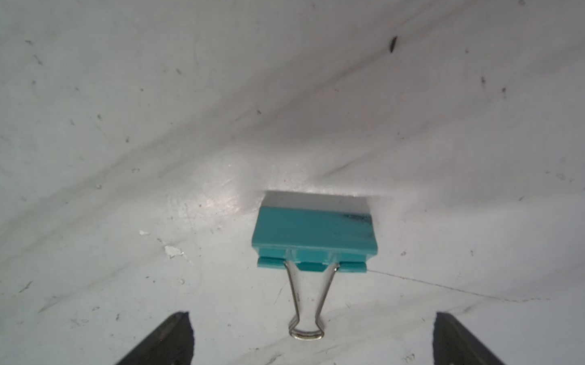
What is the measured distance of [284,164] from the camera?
115 mm

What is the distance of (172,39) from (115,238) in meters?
0.093

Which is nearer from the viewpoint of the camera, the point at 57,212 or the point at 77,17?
the point at 77,17

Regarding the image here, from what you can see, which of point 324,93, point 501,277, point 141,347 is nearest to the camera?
point 141,347

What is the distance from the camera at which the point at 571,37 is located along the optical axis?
8.5 centimetres

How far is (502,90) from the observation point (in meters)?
0.095

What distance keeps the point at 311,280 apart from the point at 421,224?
6.0 cm

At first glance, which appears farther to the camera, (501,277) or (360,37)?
(501,277)

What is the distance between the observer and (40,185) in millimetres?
131

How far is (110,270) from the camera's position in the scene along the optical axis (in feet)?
0.488

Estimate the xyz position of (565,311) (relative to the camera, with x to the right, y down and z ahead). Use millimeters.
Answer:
(145, 64, 135)

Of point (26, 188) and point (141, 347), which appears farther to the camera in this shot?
point (26, 188)

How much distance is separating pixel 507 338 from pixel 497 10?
0.159 meters

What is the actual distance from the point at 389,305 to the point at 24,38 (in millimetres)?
189

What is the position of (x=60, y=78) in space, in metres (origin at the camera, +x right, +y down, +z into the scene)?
(-0.087, -0.037, 0.109)

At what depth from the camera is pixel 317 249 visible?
0.363 feet

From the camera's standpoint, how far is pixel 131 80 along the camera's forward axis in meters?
0.107

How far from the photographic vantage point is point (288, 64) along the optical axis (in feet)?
0.324

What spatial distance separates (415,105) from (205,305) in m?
0.140

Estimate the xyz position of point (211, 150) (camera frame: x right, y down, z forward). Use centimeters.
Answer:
(-3.3, -1.2, 11.6)

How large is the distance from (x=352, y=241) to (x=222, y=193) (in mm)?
60

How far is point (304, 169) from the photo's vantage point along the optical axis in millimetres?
116

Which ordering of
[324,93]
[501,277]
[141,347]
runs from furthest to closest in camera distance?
[501,277] → [324,93] → [141,347]
